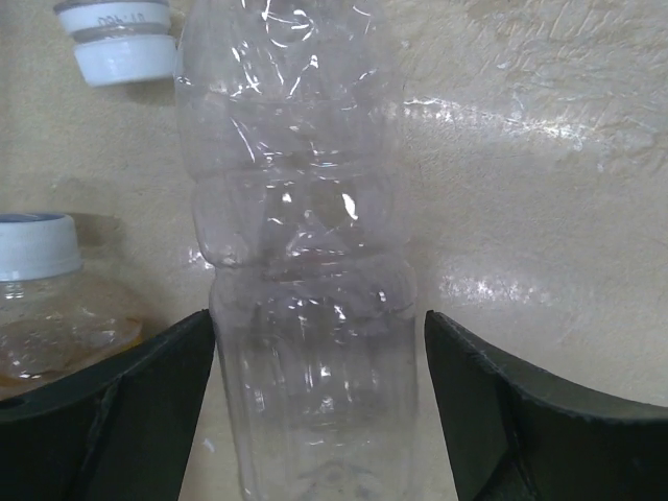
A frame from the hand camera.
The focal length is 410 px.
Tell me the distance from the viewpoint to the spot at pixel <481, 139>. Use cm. roughly 15.1 cm
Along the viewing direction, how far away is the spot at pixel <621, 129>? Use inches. roughly 5.8 in
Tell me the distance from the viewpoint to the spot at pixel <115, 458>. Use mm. roughly 82 mm
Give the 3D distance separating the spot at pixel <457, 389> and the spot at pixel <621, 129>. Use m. roughly 0.116 m
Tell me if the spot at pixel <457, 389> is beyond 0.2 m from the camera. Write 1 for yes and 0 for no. 0
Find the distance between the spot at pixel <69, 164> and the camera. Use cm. roughly 15.7 cm
